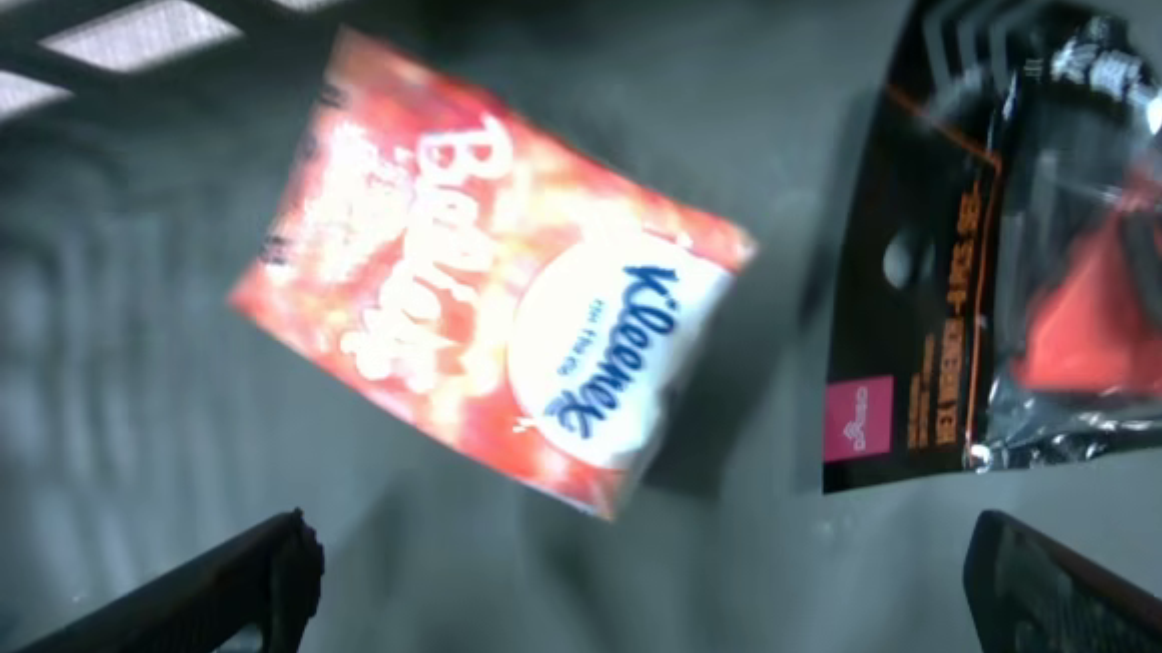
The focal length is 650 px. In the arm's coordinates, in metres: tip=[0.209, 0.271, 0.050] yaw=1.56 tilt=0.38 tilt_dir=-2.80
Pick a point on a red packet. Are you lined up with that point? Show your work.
Red packet: at (491, 283)
Going straight down, the gripper lands at: (661, 472)
Error right in the image ≈ -0.032 m
Error up in the image ≈ 0.037 m
Image right, in the arm's axes = (cos(yaw), sin(yaw)) = (cos(1.56), sin(1.56)) = (0.011, 1.000)
Image up, in the arm's axes = (-sin(yaw), cos(yaw)) = (-1.000, 0.011)
Move = error right * image right + error up * image up = -0.032 * (0.011, 1.000) + 0.037 * (-1.000, 0.011) = (-0.037, -0.032) m
Target = tip + move = (0.209, 0.271) + (-0.037, -0.032) = (0.172, 0.239) m
Length of the move = sqrt((-0.037)^2 + (-0.032)^2) = 0.049 m
Lined up (within 0.02 m)? 0.049 >= 0.02, so no
